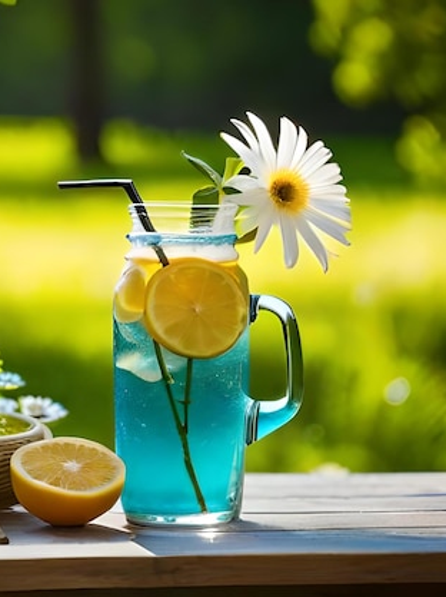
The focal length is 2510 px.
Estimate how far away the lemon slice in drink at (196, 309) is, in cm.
134.9
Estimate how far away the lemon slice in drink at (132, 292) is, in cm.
136.5
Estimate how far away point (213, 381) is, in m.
1.37
